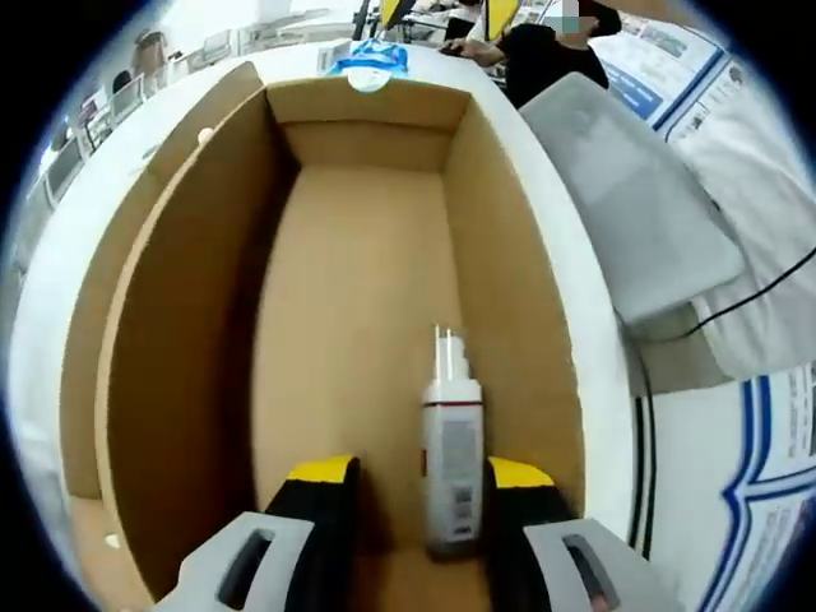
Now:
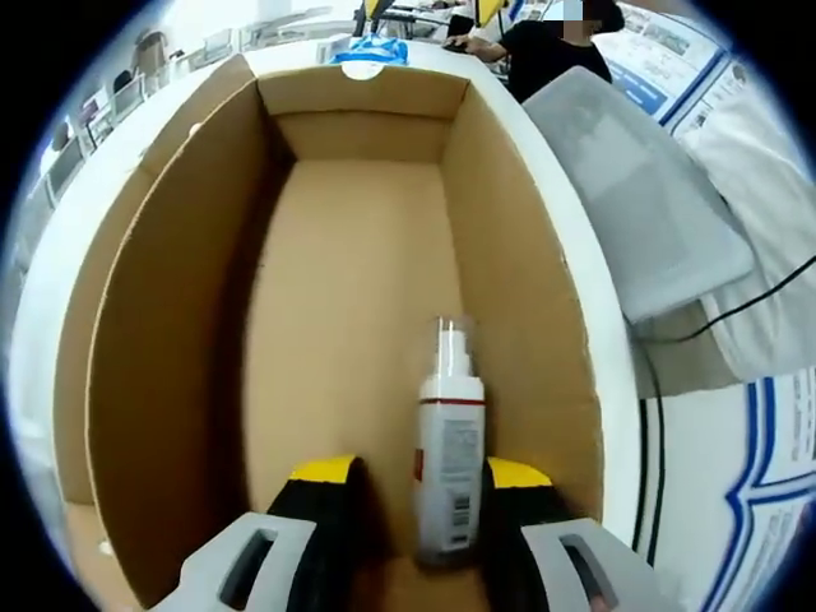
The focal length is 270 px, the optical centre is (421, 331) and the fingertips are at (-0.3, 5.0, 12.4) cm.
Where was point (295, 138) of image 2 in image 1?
[300, 146]
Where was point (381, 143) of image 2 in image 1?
[385, 152]
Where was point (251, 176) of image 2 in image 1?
[260, 184]
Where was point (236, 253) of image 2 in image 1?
[245, 258]
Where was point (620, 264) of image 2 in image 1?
[615, 267]
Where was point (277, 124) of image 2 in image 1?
[284, 132]
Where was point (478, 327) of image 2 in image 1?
[475, 332]
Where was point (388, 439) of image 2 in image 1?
[390, 439]
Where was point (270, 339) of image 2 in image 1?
[278, 343]
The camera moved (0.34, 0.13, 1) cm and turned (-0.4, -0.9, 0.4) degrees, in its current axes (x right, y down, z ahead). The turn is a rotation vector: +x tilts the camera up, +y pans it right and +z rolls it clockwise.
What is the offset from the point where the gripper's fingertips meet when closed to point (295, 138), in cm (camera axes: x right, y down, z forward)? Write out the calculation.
Match in image 1: (300, 146)
Lens distortion: too large to triangulate
Depth by eye ~ 14.9 cm
Right of the camera ~ -9.6 cm
Down from the camera ~ -14.7 cm
From the fingertips = (right, down, depth) - fingertips = (-9.6, -14.7, 14.9) - (-0.3, 5.0, 12.4) = (-9.3, -19.7, 2.5) cm
Is that point where the fingertips would close? no
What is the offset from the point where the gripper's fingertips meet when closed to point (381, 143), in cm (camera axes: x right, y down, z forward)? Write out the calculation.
Match in image 1: (385, 152)
Lens distortion: too large to triangulate
Depth by eye ~ 17.1 cm
Right of the camera ~ -3.1 cm
Down from the camera ~ -14.7 cm
From the fingertips = (right, down, depth) - fingertips = (-3.1, -14.7, 17.1) - (-0.3, 5.0, 12.4) = (-2.8, -19.7, 4.7) cm
Is that point where the fingertips would close? no
